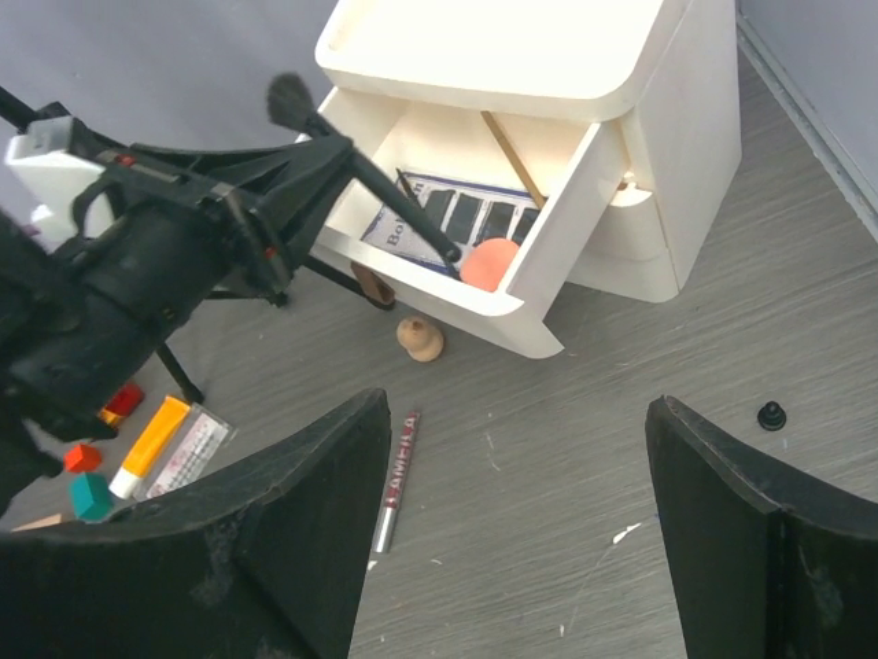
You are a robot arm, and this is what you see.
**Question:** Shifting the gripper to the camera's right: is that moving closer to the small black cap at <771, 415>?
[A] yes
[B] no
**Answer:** [A]

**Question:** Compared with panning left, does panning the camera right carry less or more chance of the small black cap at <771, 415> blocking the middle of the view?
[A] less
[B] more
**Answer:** [B]

